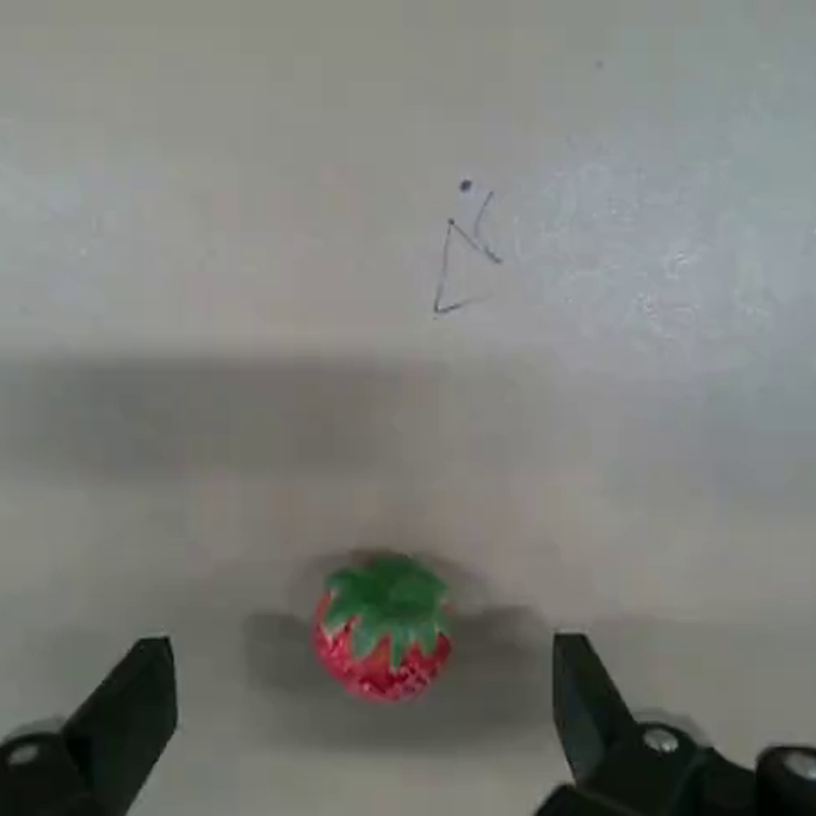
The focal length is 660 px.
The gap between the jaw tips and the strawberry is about 1 cm.
